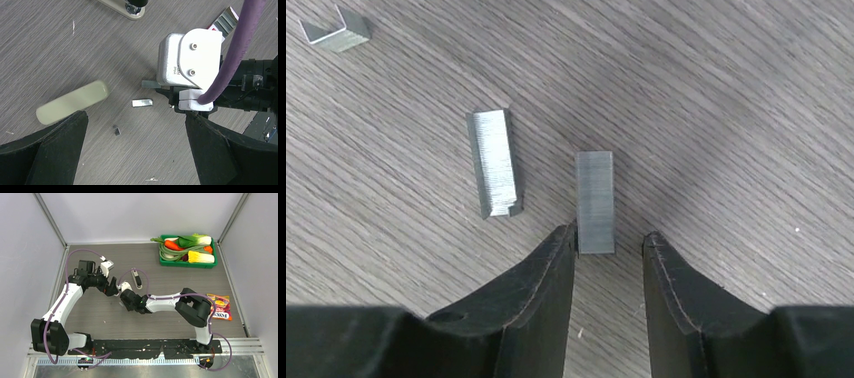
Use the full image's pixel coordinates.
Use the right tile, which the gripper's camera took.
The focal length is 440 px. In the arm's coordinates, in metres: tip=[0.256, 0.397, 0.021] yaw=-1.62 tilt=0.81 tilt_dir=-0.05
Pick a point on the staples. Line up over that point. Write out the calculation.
Staples: at (594, 201)
Going straight down, the gripper lands at: (607, 239)
Offset right in the image: about -0.004 m
Offset up in the image: about 0.013 m
Image right, in the arm's axes = (cos(yaw), sin(yaw)) = (cos(-1.62), sin(-1.62)) = (-0.049, -0.999)
Image up, in the arm's axes = (-sin(yaw), cos(yaw)) = (0.999, -0.049)
Move = offset right * image right + offset up * image up = -0.004 * (-0.049, -0.999) + 0.013 * (0.999, -0.049) = (0.013, 0.003) m
Target = tip + move = (0.256, 0.397) + (0.013, 0.003) = (0.269, 0.400) m
Length of the move = sqrt(0.013^2 + 0.003^2) = 0.013 m
Lined up to begin with (within 0.02 m)? 0.013 < 0.02, so yes
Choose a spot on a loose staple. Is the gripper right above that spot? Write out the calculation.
Loose staple: at (336, 34)
Going straight down, the gripper lands at: (607, 239)
Offset right in the image: about -0.081 m
Offset up in the image: about 0.065 m
Image right, in the arm's axes = (cos(yaw), sin(yaw)) = (cos(-1.62), sin(-1.62)) = (-0.049, -0.999)
Image up, in the arm's axes = (-sin(yaw), cos(yaw)) = (0.999, -0.049)
Move = offset right * image right + offset up * image up = -0.081 * (-0.049, -0.999) + 0.065 * (0.999, -0.049) = (0.069, 0.078) m
Target = tip + move = (0.256, 0.397) + (0.069, 0.078) = (0.325, 0.475) m
Length of the move = sqrt(0.069^2 + 0.078^2) = 0.104 m
Lined up (within 0.02 m)? 0.104 >= 0.02, so no
